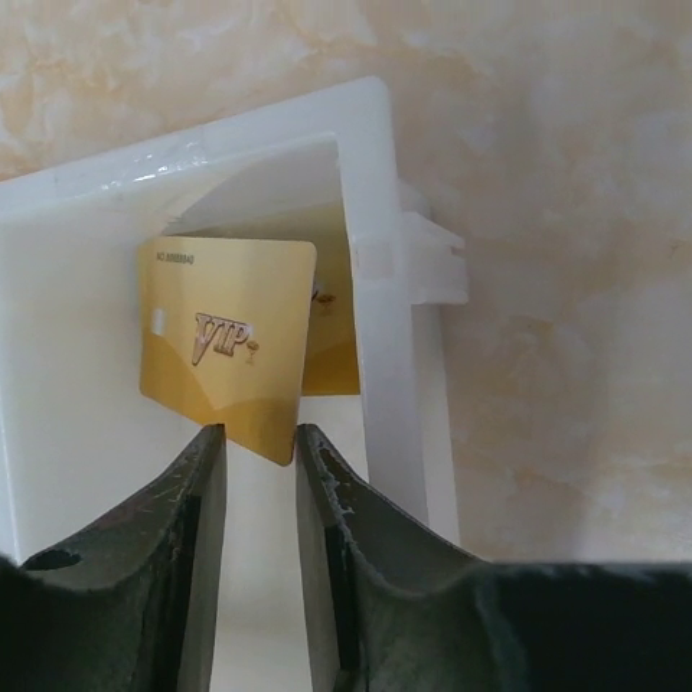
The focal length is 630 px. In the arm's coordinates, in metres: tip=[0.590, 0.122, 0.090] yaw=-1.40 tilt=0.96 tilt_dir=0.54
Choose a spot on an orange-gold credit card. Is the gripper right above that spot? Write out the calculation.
Orange-gold credit card: pixel (228, 287)
Going straight down, the gripper lands at: (270, 433)
Offset right in the image: about -0.014 m
Offset up in the image: about 0.037 m
Image right, in the arm's axes = (cos(yaw), sin(yaw)) = (cos(-1.40), sin(-1.40)) = (0.170, -0.985)
Image up, in the arm's axes = (-sin(yaw), cos(yaw)) = (0.985, 0.170)
Move = offset right * image right + offset up * image up = -0.014 * (0.170, -0.985) + 0.037 * (0.985, 0.170) = (0.034, 0.020) m
New position = tip + move = (0.590, 0.122) + (0.034, 0.020) = (0.624, 0.142) m
Length of the move = sqrt(0.034^2 + 0.020^2) = 0.039 m
Lined up (within 0.02 m)? 0.039 >= 0.02, so no
